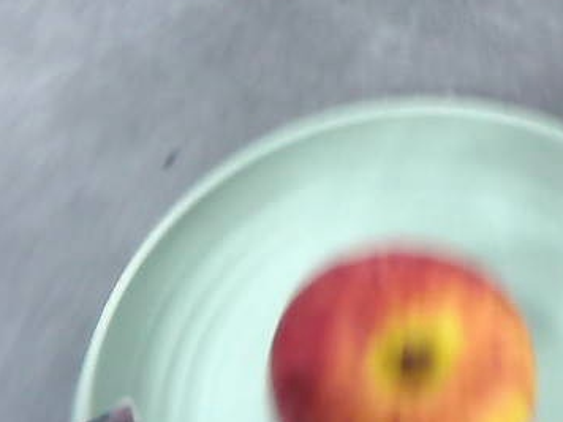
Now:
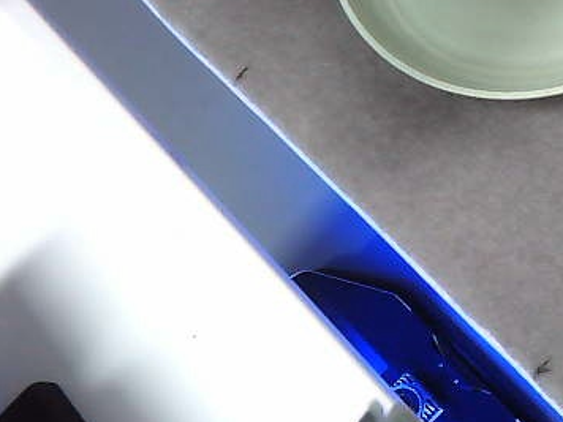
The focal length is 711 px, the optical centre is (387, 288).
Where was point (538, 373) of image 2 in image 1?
out of view
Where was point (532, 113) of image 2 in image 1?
out of view
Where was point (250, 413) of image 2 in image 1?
out of view
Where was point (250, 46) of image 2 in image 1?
out of view
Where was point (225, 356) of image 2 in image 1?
out of view
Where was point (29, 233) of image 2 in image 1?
out of view
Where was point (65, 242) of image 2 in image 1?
out of view
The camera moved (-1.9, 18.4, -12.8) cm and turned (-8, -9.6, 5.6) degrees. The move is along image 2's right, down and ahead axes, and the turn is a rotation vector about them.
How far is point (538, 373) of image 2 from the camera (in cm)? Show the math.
In image 1: out of view, so can't triangulate
Depth by eye ≈ 32.2 cm
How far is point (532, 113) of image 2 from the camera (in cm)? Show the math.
In image 1: out of view, so can't triangulate
Depth by eye ≈ 33.9 cm
